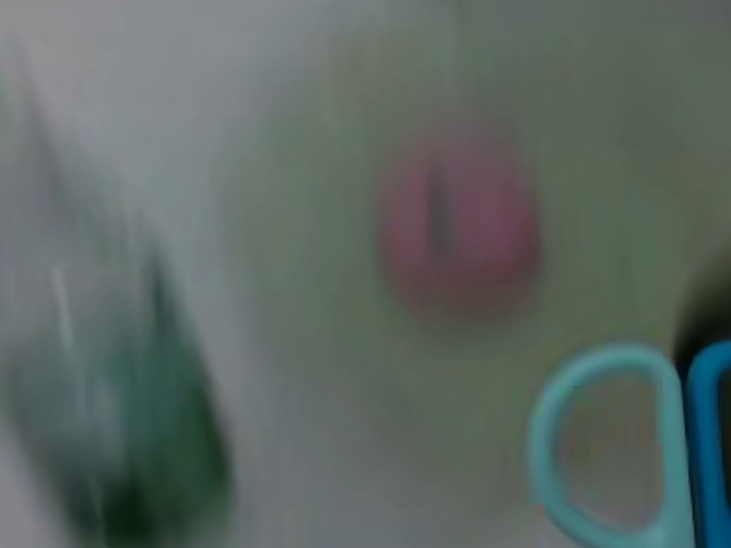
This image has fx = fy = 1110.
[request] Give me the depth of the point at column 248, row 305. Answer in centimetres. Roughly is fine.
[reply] Somewhere near 47 centimetres.
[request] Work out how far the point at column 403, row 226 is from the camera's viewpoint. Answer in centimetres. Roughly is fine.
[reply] The point at column 403, row 226 sits about 43 centimetres away.
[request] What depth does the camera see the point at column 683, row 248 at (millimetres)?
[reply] It's roughly 431 millimetres from the lens.
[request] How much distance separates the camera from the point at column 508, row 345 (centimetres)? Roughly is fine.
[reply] Maybe 41 centimetres.
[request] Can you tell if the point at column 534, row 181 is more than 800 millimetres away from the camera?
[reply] No.
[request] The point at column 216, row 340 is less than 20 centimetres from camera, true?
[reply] No.
